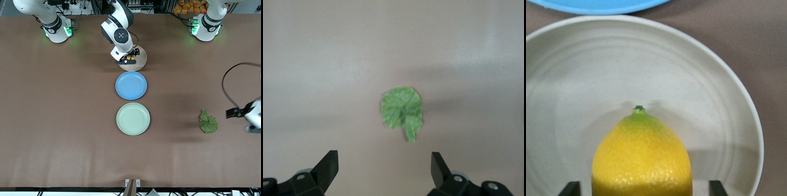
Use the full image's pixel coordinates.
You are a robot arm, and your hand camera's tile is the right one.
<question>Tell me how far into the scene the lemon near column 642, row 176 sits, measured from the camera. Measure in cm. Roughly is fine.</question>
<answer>13 cm.</answer>
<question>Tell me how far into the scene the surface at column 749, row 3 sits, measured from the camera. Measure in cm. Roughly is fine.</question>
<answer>14 cm.</answer>
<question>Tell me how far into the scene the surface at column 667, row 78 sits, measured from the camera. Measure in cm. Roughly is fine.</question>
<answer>15 cm.</answer>
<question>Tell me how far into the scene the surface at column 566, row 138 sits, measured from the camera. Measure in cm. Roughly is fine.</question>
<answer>18 cm.</answer>
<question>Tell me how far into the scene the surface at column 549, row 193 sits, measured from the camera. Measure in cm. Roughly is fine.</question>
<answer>20 cm.</answer>
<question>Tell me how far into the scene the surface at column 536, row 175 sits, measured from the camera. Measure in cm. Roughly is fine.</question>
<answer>19 cm.</answer>
